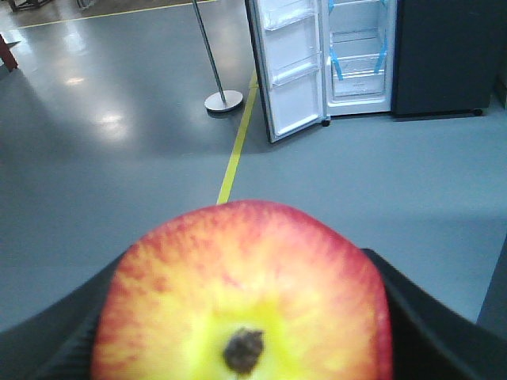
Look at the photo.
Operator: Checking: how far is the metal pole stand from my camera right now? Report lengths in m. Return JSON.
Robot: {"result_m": 2.662}
